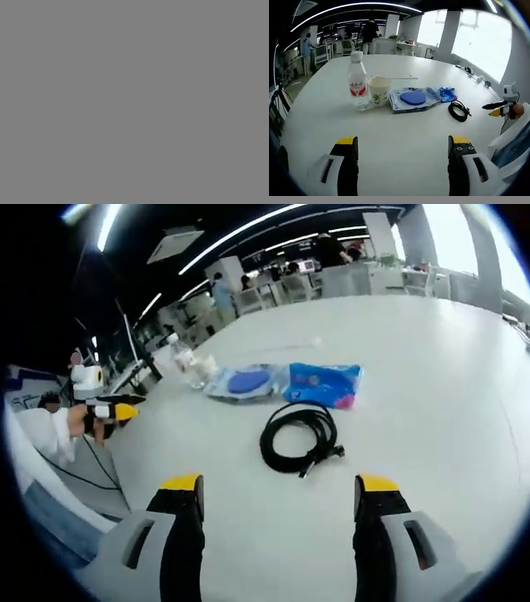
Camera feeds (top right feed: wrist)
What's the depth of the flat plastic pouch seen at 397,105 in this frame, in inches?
Approximately 11.8in
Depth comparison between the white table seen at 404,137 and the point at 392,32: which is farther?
The point at 392,32
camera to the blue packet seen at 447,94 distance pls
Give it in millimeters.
Approximately 405mm
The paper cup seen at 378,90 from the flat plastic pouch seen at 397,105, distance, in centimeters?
Approximately 8.6cm
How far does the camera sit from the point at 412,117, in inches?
Approximately 11.0in
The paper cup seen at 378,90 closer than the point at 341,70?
Yes
